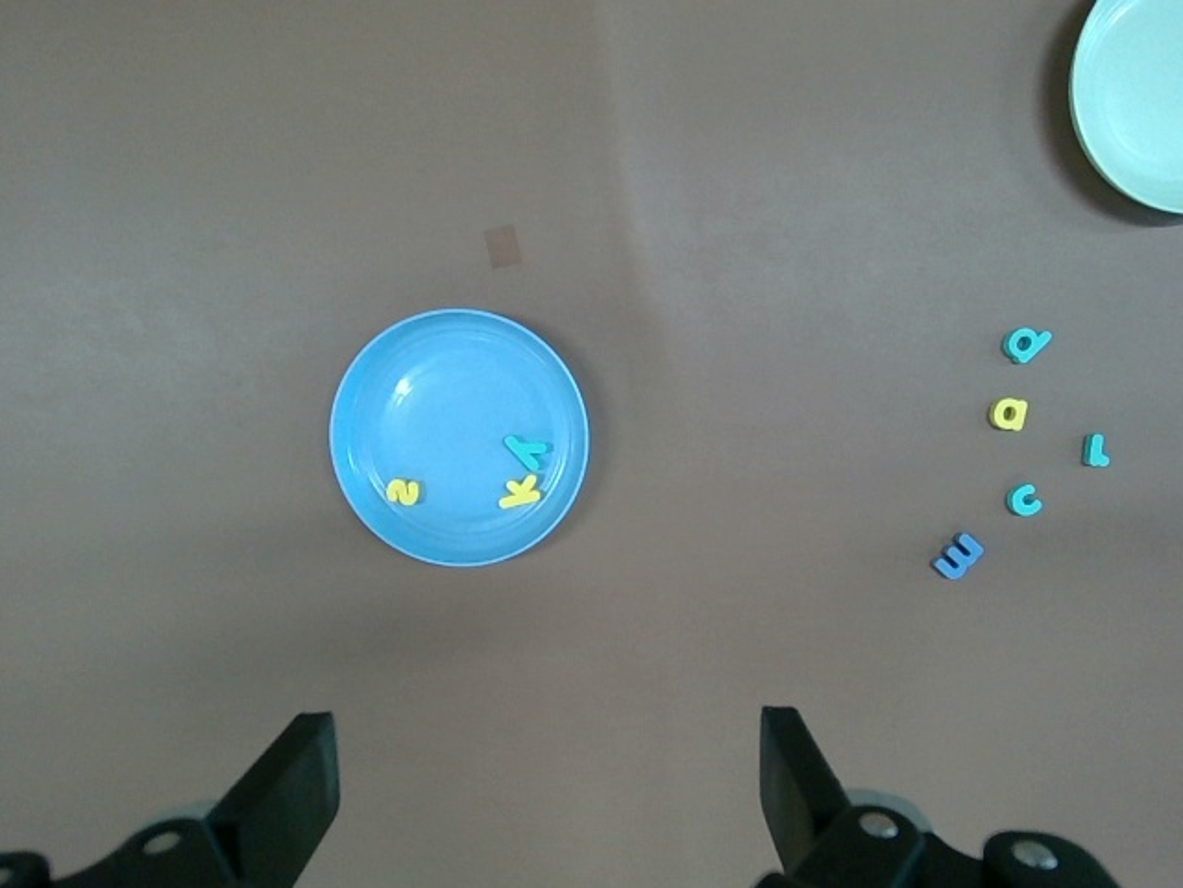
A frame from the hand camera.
Looking at the blue plate seen at 459,437, how wide is it (m)? -> 0.198 m
Based on this photo, what's the distance between the green plate seen at 1132,102 and the loose letters seen at 1008,415 (m)? -> 0.247 m
